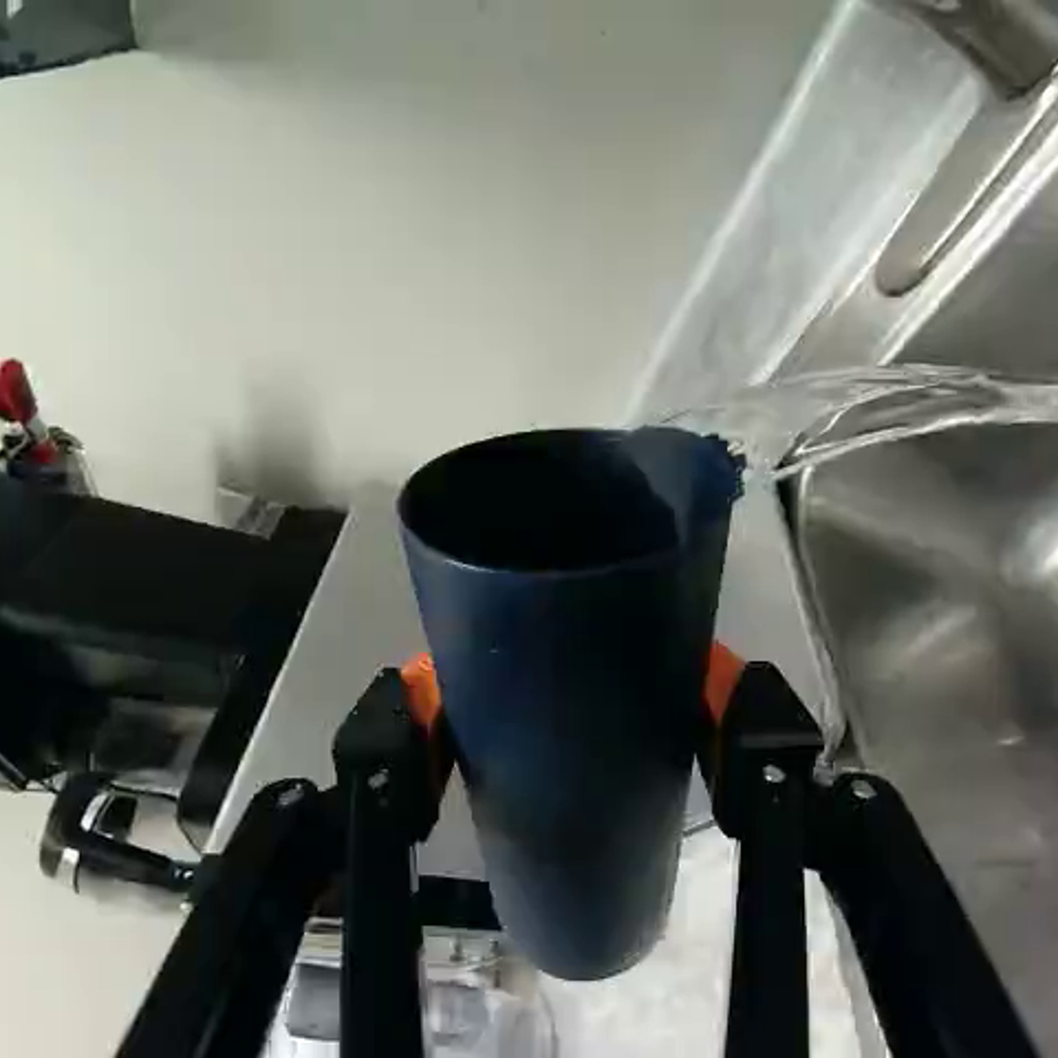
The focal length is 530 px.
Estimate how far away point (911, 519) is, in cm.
37.6
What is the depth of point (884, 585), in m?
0.346
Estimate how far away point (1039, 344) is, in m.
0.308
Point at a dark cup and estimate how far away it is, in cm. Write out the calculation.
Position in the image: (563, 549)
Opposite edges: (569, 430), (569, 977)
Span in the image = 977 - 430 = 547 px
True span ~ 15.9 cm
Depth = focal length * true span / span in the image = 530 * 15.9 / 547 = 15.4 cm
